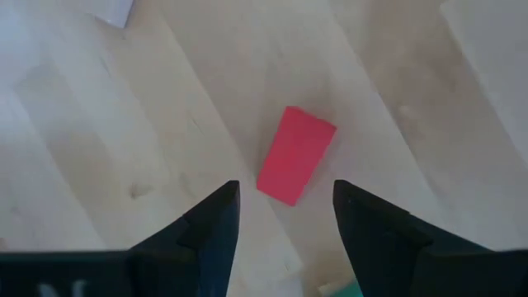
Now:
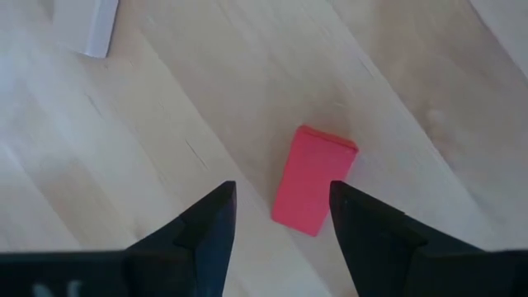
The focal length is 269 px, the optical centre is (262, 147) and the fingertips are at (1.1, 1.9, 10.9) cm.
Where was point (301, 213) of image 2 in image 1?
[283, 184]
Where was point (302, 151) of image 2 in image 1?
[289, 129]
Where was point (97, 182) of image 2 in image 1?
[103, 146]
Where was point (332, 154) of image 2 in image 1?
[315, 132]
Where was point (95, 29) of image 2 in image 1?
out of view
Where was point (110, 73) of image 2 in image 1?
[127, 43]
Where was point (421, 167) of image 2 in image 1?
[388, 152]
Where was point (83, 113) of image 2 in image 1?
[96, 77]
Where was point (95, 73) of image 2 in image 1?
[113, 40]
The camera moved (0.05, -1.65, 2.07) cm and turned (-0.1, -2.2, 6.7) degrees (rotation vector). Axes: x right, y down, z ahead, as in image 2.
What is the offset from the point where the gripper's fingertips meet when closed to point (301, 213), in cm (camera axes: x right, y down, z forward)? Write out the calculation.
Match in image 1: (283, 184)
Lens distortion: small
With the camera's turn undone = (283, 184) rotated by (0.1, 2.2, -6.7) degrees = (298, 180)
Disparity in y = 180 - 213 = -33 px
Pixels from centre = 180 - 147 = 33 px
Depth = (focal length * move down - pixels from centre * move ahead) / disparity = (269 * (-1.65) - 33 * 2.07) / (-33) = (-443.85 - 68.31) / (-33) = -512.16 / (-33) = 15.5 cm
Right of the camera = (x - centre x) * depth / focal length = (301 - 262) * 15.5 / 269 = 2.2 cm
Down from the camera = (y - centre y) * depth / focal length = (213 - 147) * 15.5 / 269 = 3.8 cm
From the fingertips = (right, down, depth) - fingertips = (2.2, 3.8, 15.5) - (1.1, 1.9, 10.9) = (1.1, 1.9, 4.6) cm
If I closed now, would that point be between the fingertips? no
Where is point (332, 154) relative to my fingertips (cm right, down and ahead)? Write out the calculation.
Match in image 1: (315, 132)
Lens distortion: small
With the camera's turn undone = (315, 132) rotated by (0.1, 2.2, -6.7) degrees = (324, 125)
Disparity in y = 125 - 154 = -29 px
Pixels from centre = 125 - 147 = -22 px
Depth = (focal length * move down - pixels from centre * move ahead) / disparity = (269 * (-1.65) - (-22) * 2.07) / (-29) = (-443.85 - (-45.54)) / (-29) = -398.31 / (-29) = 13.7 cm
Right of the camera = (x - centre x) * depth / focal length = (332 - 262) * 13.7 / 269 = 3.6 cm
Down from the camera = (y - centre y) * depth / focal length = (154 - 147) * 13.7 / 269 = 0.4 cm
From the fingertips = (right, down, depth) - fingertips = (3.6, 0.4, 13.7) - (1.1, 1.9, 10.9) = (2.5, -1.5, 2.8) cm
If I closed now, would that point be between the fingertips? no
